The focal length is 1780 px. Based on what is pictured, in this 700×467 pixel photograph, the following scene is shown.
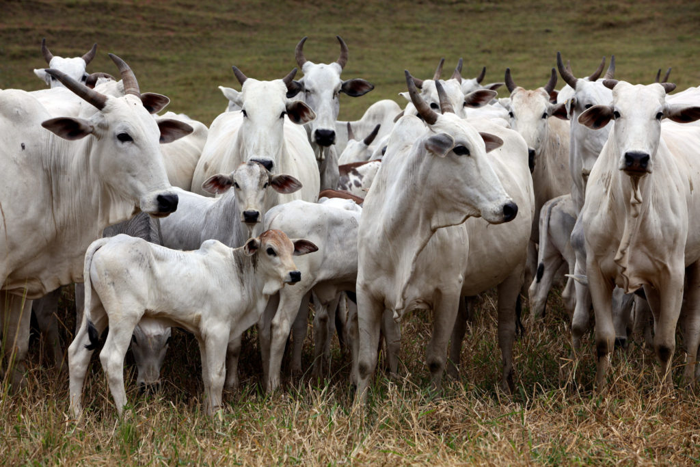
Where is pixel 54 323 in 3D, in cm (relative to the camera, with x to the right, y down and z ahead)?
(-220, 67, 1323)

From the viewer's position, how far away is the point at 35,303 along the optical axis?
13445 mm

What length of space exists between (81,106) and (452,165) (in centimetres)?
364

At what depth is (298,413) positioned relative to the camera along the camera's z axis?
958 centimetres

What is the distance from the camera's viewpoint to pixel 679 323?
1462cm

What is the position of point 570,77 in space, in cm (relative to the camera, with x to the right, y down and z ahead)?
(170, -120, 1375)

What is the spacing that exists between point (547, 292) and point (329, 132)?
2.26m

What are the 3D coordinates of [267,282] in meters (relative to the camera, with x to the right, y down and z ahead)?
(-0.51, 0.30, 11.07)

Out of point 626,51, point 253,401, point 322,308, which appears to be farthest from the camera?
point 626,51

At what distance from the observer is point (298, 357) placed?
12445mm

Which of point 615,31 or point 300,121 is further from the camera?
point 615,31

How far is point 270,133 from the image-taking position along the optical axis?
13234mm

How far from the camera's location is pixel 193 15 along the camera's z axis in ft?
252

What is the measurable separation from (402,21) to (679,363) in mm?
66632

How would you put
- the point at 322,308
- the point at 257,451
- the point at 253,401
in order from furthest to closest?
1. the point at 322,308
2. the point at 253,401
3. the point at 257,451

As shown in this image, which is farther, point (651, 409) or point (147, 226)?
point (147, 226)

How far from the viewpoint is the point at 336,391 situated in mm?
11578

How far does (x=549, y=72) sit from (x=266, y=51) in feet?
51.7

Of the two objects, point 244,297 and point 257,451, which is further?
point 244,297

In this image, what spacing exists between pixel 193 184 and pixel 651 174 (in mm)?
6408

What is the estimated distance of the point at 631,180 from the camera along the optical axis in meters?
10.1

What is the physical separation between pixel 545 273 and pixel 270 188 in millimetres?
3251

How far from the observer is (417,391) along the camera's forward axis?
32.7 feet
